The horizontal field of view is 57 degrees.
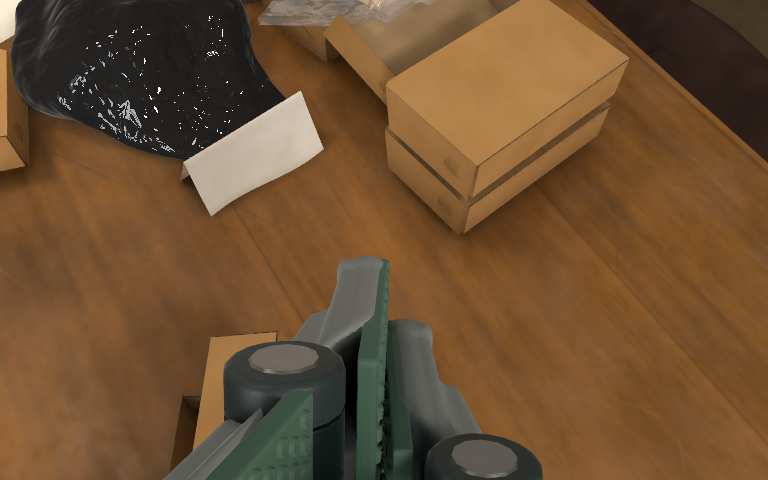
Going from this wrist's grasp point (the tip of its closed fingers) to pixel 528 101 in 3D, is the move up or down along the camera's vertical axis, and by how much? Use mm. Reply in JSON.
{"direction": "up", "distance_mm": 136}

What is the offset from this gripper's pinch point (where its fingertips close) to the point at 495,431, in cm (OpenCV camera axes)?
(7.5, 9.0, 30.0)

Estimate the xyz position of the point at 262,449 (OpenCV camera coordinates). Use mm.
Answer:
(-15, 27, 89)

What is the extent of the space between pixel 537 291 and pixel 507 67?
0.17m

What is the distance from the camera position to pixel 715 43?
1.06m

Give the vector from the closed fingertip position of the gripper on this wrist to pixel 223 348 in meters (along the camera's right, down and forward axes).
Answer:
(-0.081, 0.016, 0.183)

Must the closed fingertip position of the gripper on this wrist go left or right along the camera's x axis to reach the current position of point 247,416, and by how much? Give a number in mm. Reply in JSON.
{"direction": "left", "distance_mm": 21}

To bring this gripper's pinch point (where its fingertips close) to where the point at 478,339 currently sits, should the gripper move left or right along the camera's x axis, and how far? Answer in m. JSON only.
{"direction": "right", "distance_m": 0.068}

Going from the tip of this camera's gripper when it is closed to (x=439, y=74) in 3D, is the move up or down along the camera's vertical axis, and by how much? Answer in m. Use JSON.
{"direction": "up", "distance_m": 0.158}

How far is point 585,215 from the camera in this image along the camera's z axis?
22.20 inches

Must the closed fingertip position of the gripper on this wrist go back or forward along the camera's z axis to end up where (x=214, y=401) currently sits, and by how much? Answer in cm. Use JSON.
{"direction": "forward", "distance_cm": 16.9}

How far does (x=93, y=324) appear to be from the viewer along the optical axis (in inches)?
19.87

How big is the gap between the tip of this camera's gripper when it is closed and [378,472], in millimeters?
46

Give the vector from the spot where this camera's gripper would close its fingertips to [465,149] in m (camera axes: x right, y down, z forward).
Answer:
(0.055, -0.099, 0.299)

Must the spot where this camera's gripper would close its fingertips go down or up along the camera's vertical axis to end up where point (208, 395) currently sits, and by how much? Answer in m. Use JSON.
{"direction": "down", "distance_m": 0.037}

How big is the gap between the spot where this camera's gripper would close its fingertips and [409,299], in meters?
0.35

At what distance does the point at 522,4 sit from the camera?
0.55 m

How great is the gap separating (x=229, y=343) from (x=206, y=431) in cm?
4.5

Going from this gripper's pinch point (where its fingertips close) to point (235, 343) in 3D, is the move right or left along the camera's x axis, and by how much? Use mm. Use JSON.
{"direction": "left", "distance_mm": 75}
